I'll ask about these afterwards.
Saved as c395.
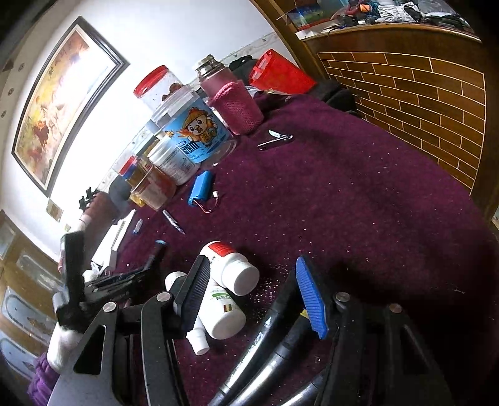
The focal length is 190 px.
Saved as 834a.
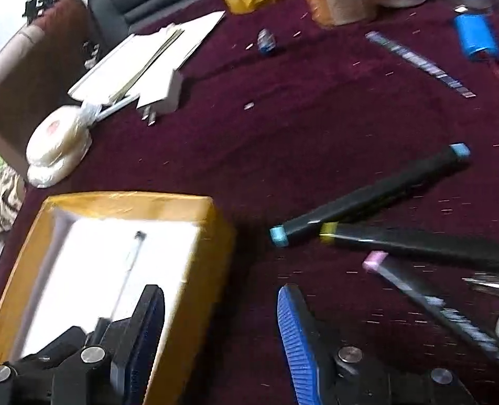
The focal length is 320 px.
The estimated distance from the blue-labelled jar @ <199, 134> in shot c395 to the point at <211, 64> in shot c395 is 14.6cm.
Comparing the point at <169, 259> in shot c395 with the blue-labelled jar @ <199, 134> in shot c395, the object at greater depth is the blue-labelled jar @ <199, 134> in shot c395.
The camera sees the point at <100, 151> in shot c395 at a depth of 138.5cm.
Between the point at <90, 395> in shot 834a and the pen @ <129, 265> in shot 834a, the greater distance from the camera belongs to the pen @ <129, 265> in shot 834a.
